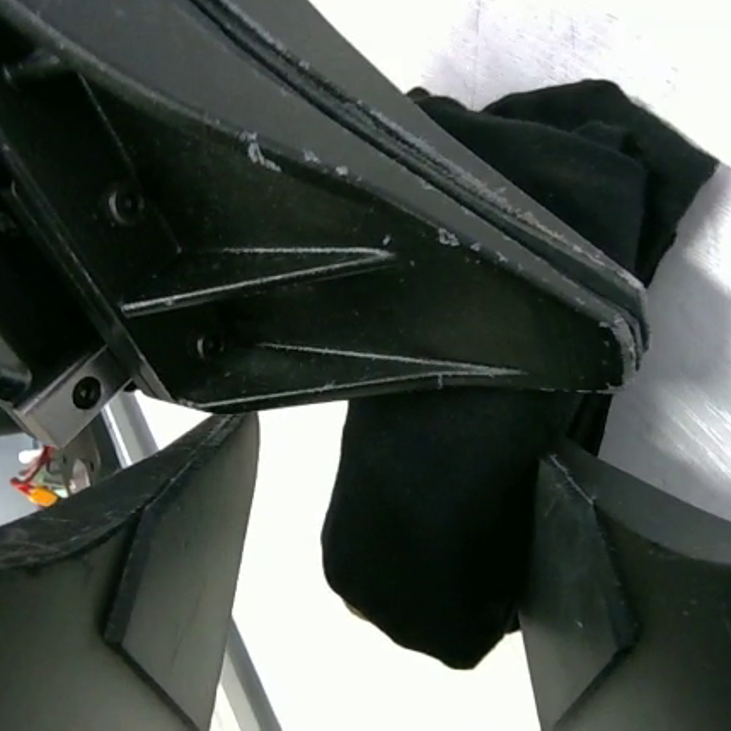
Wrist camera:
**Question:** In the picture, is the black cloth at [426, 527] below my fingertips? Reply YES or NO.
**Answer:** YES

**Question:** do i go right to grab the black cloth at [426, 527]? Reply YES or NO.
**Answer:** YES

